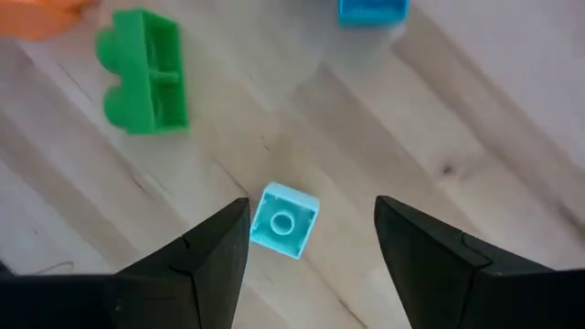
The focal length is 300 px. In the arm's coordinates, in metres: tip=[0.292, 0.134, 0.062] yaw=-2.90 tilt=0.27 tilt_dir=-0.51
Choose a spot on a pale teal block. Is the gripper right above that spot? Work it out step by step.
Pale teal block: at (283, 220)
Spot straight below the gripper: (333, 173)
Error right in the picture ≈ -0.024 m
Error up in the picture ≈ -0.024 m
Picture right, in the arm's axes = (cos(yaw), sin(yaw)) = (cos(-2.90), sin(-2.90)) = (-0.971, -0.239)
Picture up, in the arm's axes = (-sin(yaw), cos(yaw)) = (0.239, -0.971)
Move = error right · picture right + error up · picture up = -0.024 · (-0.971, -0.239) + (-0.024) · (0.239, -0.971) = (0.018, 0.029) m
Goal = tip + move = (0.292, 0.134) + (0.018, 0.029) = (0.310, 0.163) m
Distance to move = √(0.018² + 0.029²) = 0.034 m
Lined up (within 0.02 m)? 0.034 ≥ 0.02, so no
